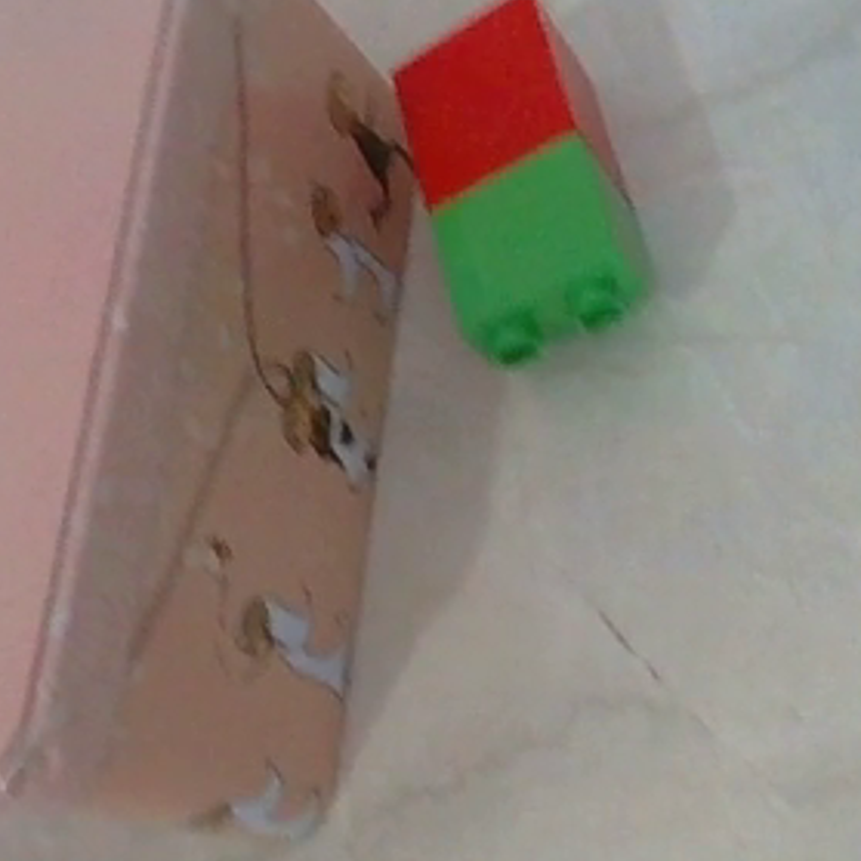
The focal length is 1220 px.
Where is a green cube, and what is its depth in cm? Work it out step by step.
Pixel: (544, 251)
Edge pixels: (451, 298), (628, 210)
Size in pixels = √((628 − 451)² + (298 − 210)²) = 198 px
Real size ≈ 3.5 cm
Distance from the camera = focal length × real size ÷ size in pixels = 1220 × 3.5 ÷ 198 = 21.6 cm
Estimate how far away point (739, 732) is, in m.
0.208
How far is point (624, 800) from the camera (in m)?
0.217
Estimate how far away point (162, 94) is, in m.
0.209
